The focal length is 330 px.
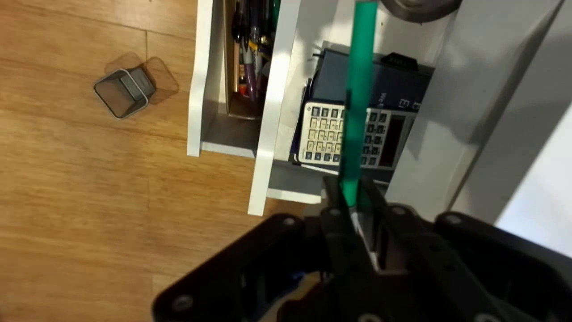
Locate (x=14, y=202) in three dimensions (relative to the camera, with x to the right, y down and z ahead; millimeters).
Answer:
(-864, 124, 1037)

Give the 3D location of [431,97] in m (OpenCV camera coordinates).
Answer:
(0.118, -0.054, 0.270)

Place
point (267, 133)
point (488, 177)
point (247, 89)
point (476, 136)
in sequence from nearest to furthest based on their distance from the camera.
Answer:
point (488, 177), point (476, 136), point (267, 133), point (247, 89)

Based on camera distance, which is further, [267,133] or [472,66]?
[267,133]

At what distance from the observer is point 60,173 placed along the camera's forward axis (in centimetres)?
98.8

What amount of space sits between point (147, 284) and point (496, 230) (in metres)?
1.322

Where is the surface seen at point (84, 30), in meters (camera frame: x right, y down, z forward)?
(-0.495, -0.323, 0.799)

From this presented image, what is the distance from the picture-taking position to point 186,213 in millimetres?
1063

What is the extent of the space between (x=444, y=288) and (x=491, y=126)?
0.500 ft

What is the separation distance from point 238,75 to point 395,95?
209 mm

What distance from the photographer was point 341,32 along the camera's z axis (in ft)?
1.132

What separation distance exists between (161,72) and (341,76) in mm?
649

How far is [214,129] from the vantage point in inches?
18.52

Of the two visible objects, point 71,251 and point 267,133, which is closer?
point 267,133

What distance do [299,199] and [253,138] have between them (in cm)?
14.0

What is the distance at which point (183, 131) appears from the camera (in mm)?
925

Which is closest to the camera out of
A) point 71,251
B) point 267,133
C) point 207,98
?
point 267,133

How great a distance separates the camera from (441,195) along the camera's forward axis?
23.0cm

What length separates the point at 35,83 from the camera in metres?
0.858

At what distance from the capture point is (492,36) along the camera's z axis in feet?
0.676

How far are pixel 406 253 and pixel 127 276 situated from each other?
131.4 centimetres

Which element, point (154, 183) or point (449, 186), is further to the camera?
point (154, 183)

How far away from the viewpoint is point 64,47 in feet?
2.680
